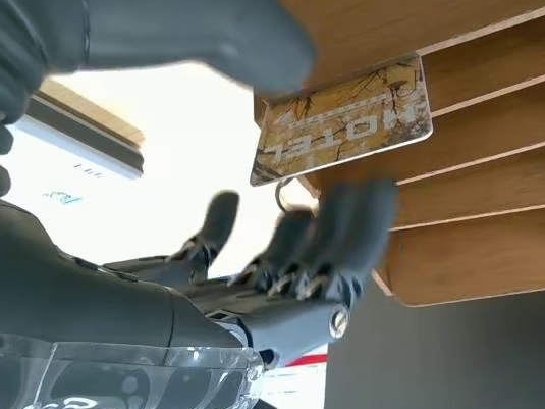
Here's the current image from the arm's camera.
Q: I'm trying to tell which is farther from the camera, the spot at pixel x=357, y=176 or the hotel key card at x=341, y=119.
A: spot at pixel x=357, y=176
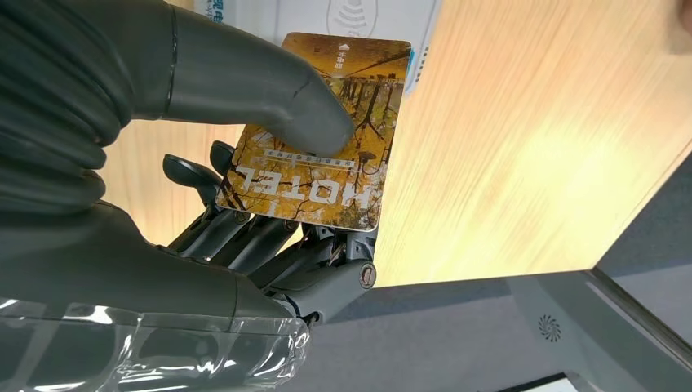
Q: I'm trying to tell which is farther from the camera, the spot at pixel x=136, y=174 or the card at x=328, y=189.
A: spot at pixel x=136, y=174
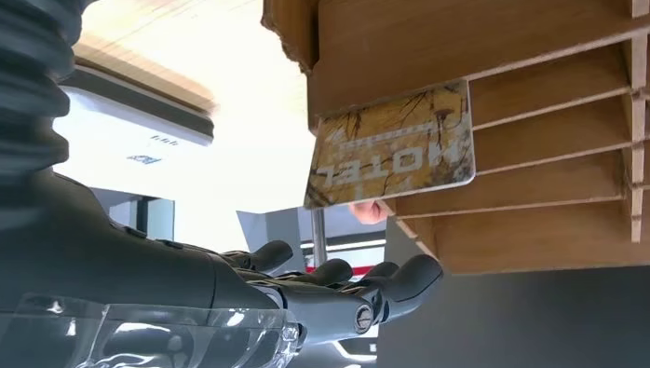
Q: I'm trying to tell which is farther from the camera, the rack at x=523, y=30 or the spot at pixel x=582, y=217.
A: spot at pixel x=582, y=217
